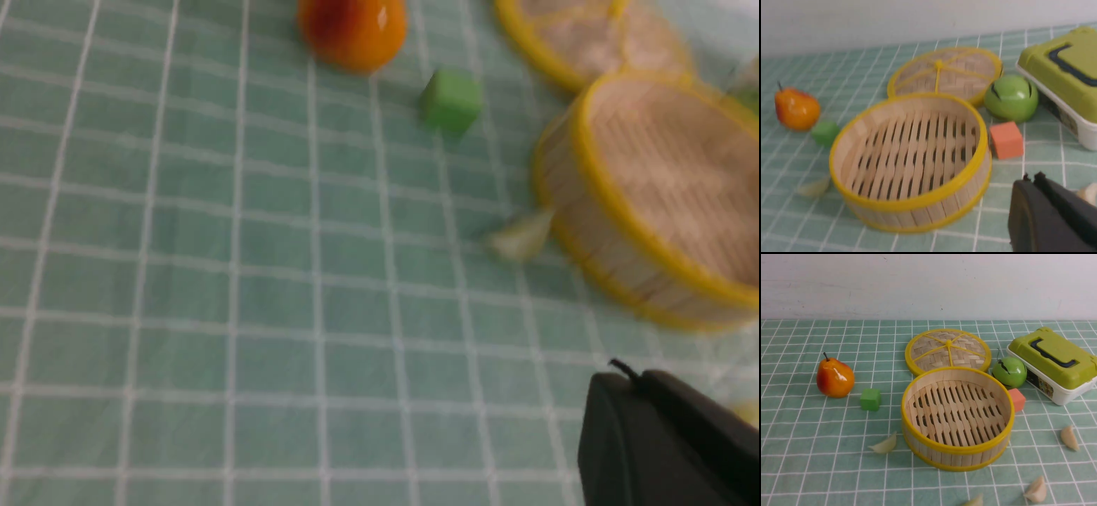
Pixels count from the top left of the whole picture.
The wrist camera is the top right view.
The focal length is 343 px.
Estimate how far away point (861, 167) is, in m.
0.513
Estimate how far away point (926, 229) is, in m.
0.429
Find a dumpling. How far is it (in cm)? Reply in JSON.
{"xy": [1089, 191], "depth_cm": 38.8}
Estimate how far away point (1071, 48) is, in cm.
49.0
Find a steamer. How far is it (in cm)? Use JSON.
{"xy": [912, 210], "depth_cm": 40.0}
